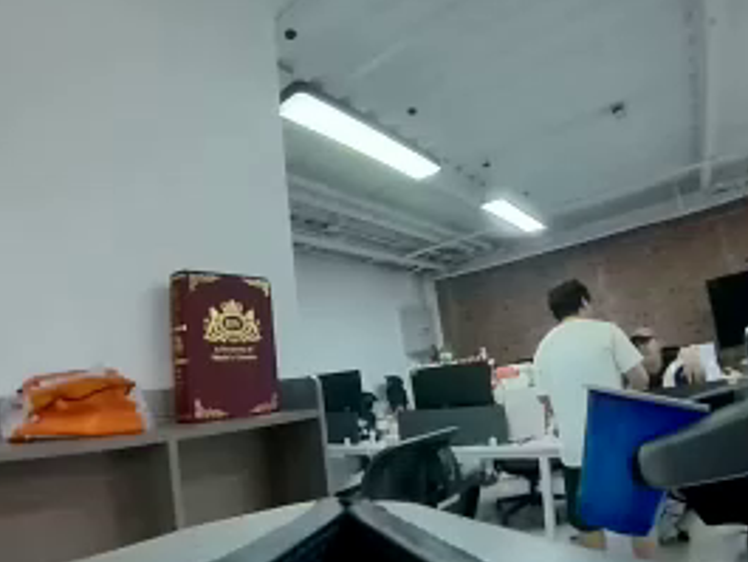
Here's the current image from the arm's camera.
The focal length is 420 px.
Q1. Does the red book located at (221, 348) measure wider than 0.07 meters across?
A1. yes

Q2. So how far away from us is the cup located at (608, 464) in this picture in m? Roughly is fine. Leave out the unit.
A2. 0.19

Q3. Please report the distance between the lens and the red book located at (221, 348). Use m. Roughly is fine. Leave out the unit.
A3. 0.62

